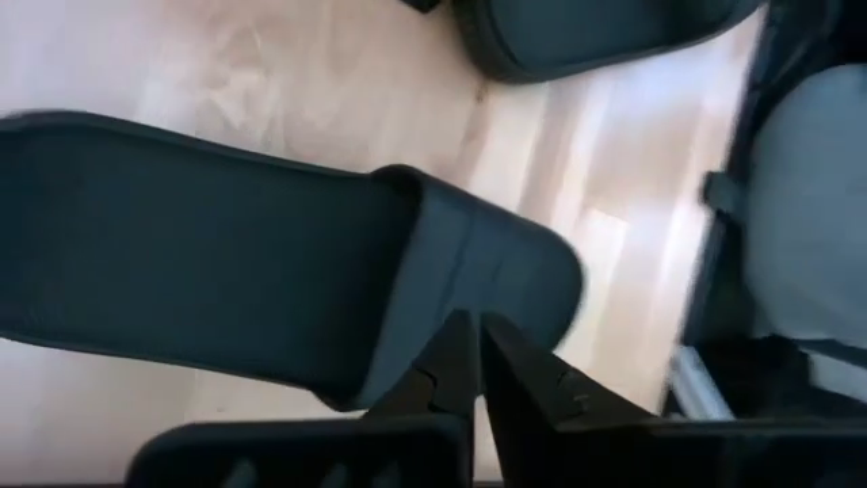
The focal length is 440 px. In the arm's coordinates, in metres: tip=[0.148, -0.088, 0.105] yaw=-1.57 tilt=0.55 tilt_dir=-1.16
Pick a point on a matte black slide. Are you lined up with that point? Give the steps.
Matte black slide: pixel (203, 255)
Where the gripper would land: (356, 268)
Offset right in the image ≈ -0.058 m
Offset up in the image ≈ 0.008 m
Image right, in the arm's axes = (cos(yaw), sin(yaw)) = (cos(-1.57), sin(-1.57)) = (0.001, -1.000)
Image up, in the arm's axes = (-sin(yaw), cos(yaw)) = (1.000, 0.001)
Move = offset right · image right + offset up · image up = -0.058 · (0.001, -1.000) + 0.008 · (1.000, 0.001) = (0.008, 0.058) m
Target = tip + move = (0.148, -0.088) + (0.008, 0.058) = (0.156, -0.030) m
Length of the move = √(0.008² + 0.058²) = 0.059 m
Lined up (within 0.02 m)? 0.059 ≥ 0.02, so no
